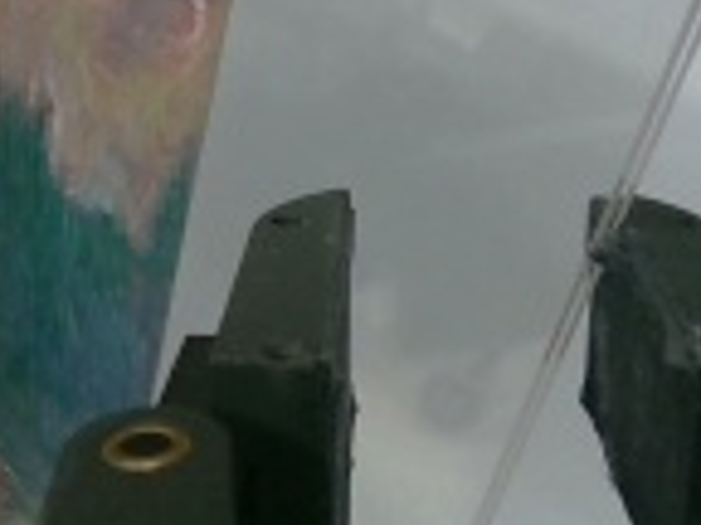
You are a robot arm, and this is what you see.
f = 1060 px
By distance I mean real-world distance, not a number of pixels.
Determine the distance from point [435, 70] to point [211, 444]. 39 millimetres
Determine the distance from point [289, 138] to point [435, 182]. 19 millimetres
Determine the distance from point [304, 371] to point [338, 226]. 24 millimetres
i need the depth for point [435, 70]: 91 millimetres
